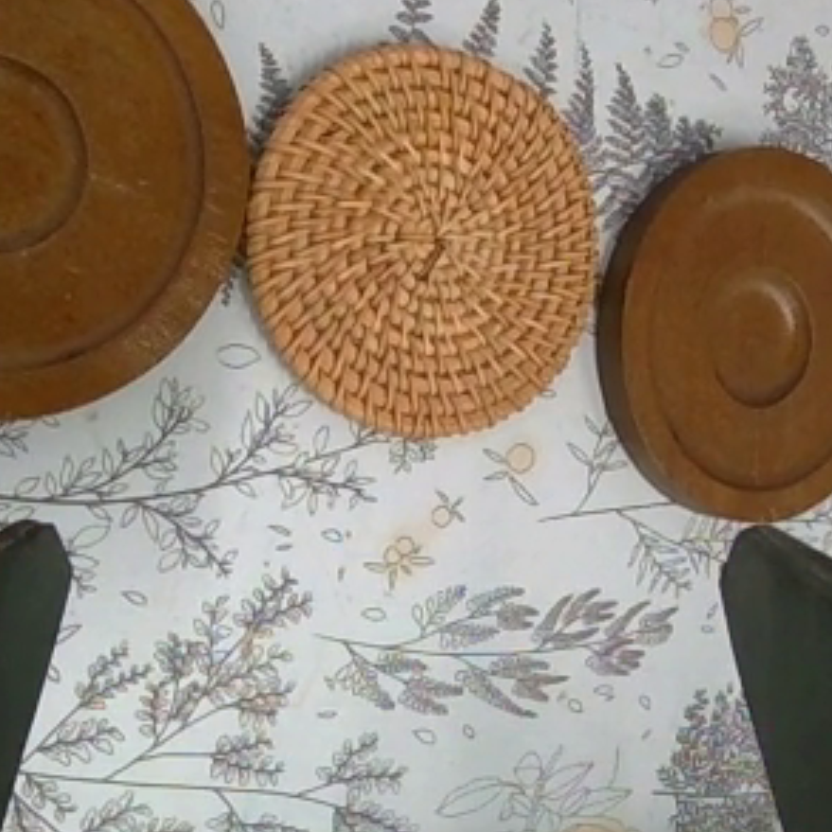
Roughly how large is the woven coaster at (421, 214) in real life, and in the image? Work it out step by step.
Physical span ≈ 9.5 cm
Edges: (421, 46), (421, 435)
Apparent span = 435 − 46 = 389 px
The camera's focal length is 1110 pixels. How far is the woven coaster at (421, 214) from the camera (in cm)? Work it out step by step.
Distance from the camera = focal length × physical span / apparent span = 1110 × 9.5 / 389 = 27.1 cm
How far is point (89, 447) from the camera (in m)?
0.245
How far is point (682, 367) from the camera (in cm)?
31.0
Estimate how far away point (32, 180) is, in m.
0.230
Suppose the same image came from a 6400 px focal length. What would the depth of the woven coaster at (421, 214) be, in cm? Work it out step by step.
Distance from the camera = focal length × physical span / apparent span = 6400 × 9.5 / 389 = 156.3 cm
